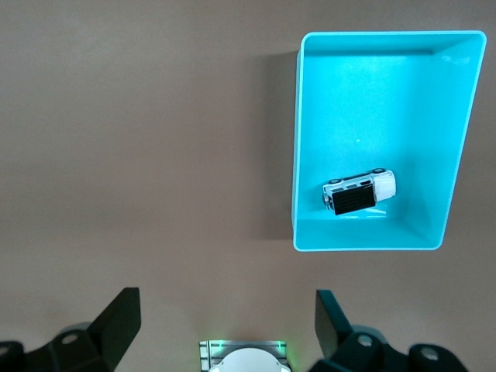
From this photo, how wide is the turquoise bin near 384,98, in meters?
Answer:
About 0.244 meters
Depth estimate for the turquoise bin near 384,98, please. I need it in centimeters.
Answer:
About 50.7 centimeters
